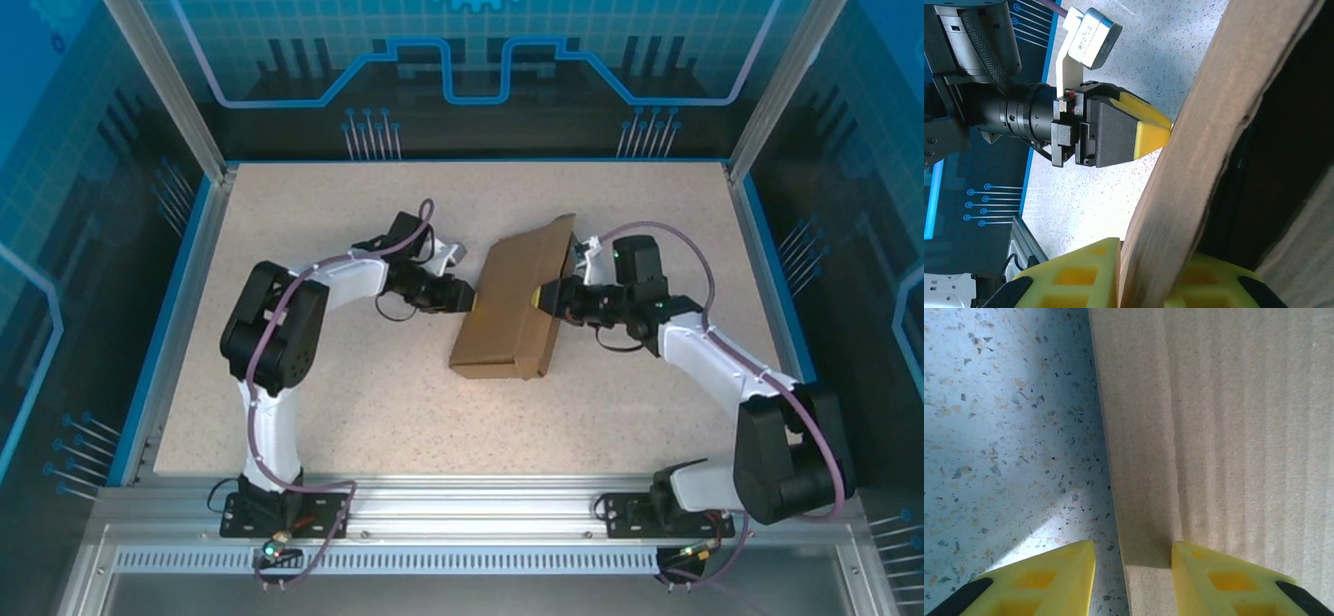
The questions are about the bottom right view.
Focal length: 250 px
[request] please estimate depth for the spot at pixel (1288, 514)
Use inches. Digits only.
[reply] 4.6
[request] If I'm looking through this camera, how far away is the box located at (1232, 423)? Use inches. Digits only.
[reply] 4.0
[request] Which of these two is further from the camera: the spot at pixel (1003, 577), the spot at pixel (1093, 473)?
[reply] spot at pixel (1093, 473)
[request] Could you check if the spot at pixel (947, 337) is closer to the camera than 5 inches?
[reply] Yes.
